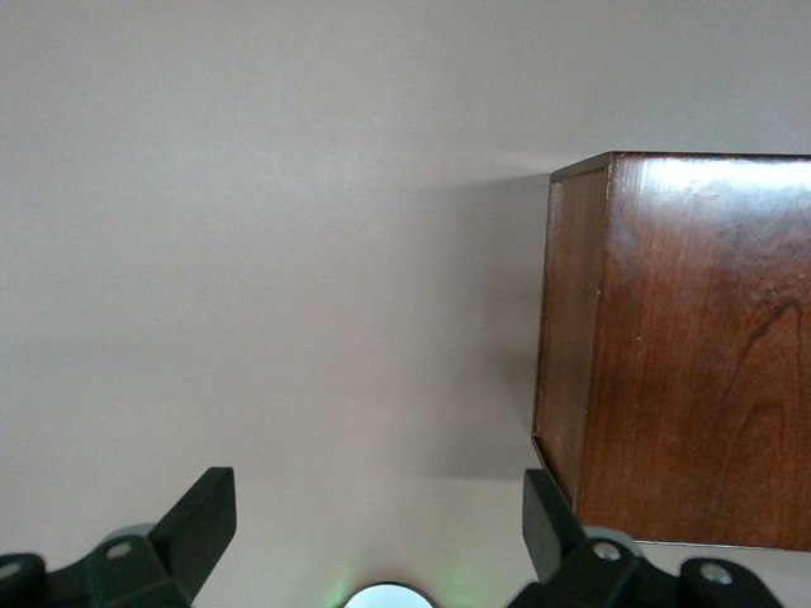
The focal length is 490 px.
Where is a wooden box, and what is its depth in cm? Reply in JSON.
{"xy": [672, 431], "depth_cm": 42.7}
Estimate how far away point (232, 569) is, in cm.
72.7
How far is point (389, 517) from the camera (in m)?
0.695
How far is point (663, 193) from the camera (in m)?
0.391
